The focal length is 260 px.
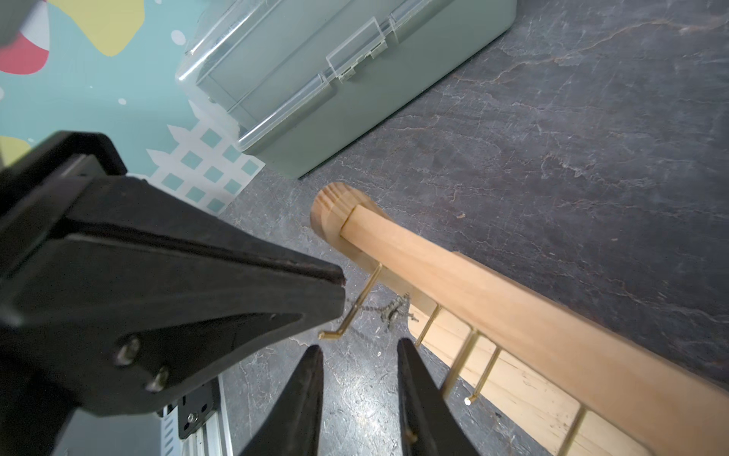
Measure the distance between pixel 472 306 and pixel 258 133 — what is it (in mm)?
358

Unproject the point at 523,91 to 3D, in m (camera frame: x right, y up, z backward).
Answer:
(0.199, 0.144, -0.306)

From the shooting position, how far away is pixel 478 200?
0.279 meters

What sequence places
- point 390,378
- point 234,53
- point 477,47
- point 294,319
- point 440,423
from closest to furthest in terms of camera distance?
point 440,423
point 294,319
point 390,378
point 234,53
point 477,47

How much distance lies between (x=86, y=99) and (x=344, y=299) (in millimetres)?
589

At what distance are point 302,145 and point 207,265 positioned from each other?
1.137 ft

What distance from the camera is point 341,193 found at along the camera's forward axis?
10.9 cm

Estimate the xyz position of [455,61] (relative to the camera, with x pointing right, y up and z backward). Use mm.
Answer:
(138, 209, -359)

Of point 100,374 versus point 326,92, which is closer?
point 100,374

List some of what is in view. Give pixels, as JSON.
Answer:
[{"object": "end peg", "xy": [363, 295]}, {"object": "necklace", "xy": [394, 311]}, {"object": "clear plastic lidded box", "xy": [335, 79]}]

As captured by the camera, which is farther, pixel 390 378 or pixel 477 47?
pixel 477 47

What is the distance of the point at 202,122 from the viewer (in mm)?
516

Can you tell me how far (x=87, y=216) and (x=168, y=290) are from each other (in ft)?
0.091

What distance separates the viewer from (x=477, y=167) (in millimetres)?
297

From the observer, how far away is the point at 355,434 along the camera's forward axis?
0.802ft

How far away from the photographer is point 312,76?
1.108ft

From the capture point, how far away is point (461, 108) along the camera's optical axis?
343 millimetres

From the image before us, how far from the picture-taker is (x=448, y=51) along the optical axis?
34.3 cm
